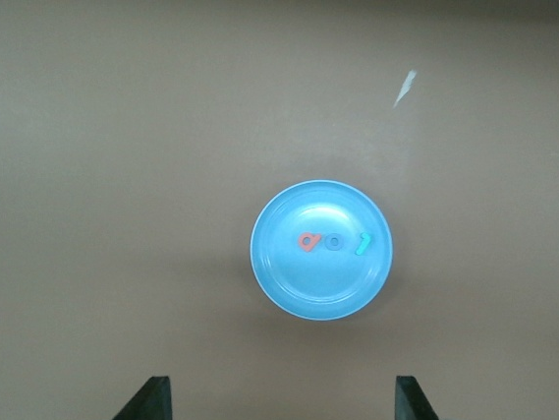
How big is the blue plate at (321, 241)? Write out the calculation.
True size: about 19.7 cm
Opposite edges: (251, 250), (392, 250)
Apparent size = 392 - 251 = 141 px
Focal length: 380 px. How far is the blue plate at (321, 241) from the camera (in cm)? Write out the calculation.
Depth = focal length * true size / apparent size = 380 * 19.7 / 141 = 53.1 cm
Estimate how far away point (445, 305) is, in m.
0.556
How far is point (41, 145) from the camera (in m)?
0.552
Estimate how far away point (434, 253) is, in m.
0.548
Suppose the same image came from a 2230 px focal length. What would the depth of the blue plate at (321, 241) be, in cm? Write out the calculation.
Depth = focal length * true size / apparent size = 2230 * 19.7 / 141 = 311.6 cm
